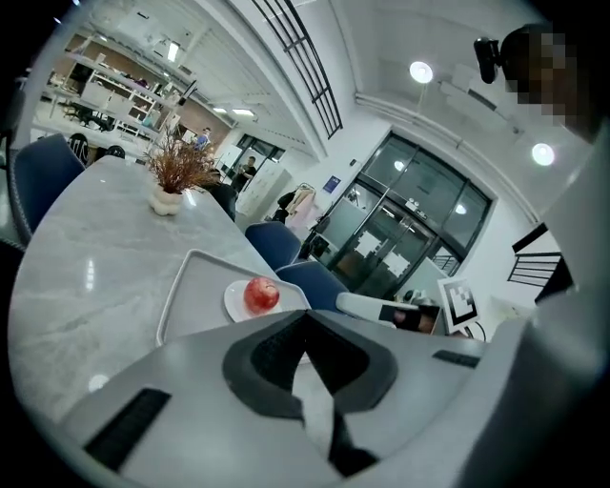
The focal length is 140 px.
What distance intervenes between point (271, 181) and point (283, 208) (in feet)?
3.292

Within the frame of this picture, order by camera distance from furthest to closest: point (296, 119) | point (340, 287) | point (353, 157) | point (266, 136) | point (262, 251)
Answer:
point (266, 136), point (353, 157), point (296, 119), point (262, 251), point (340, 287)

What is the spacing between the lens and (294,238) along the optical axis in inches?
36.23

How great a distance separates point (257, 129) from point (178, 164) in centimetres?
607.4

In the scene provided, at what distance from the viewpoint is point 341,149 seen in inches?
137.72

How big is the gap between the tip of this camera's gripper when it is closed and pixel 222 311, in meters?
0.253

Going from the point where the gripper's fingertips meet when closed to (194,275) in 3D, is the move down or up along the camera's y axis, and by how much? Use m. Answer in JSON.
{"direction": "down", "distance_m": 0.026}

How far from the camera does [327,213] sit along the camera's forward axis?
373.3 centimetres

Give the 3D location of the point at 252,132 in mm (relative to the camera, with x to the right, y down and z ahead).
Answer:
(-2072, -4280, 4705)

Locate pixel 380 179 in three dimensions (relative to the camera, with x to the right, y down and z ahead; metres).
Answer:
(1.994, -1.620, 3.355)

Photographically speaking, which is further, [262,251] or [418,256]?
[418,256]

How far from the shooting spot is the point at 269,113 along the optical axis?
3093mm

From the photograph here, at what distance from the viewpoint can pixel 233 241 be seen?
0.546 meters

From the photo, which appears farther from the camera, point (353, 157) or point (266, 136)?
point (266, 136)

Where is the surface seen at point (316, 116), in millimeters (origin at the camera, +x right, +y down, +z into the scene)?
(265, -2708, 2544)

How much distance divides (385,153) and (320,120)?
6.490 feet

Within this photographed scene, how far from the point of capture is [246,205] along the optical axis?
158.05 inches

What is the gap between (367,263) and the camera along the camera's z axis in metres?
3.305

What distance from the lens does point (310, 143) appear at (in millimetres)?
3067

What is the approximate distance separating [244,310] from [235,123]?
714.2cm

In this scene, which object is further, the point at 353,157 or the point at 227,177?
the point at 227,177

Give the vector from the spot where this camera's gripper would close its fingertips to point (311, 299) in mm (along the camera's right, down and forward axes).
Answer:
(23, 227, 550)

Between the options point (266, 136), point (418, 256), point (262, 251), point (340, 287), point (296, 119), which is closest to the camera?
point (340, 287)

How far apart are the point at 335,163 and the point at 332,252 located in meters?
2.373

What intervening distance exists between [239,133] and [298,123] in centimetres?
380.1

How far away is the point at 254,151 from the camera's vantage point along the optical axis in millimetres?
4966

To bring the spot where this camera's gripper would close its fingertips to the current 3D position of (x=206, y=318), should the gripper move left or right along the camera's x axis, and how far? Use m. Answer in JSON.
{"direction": "left", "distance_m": 0.194}
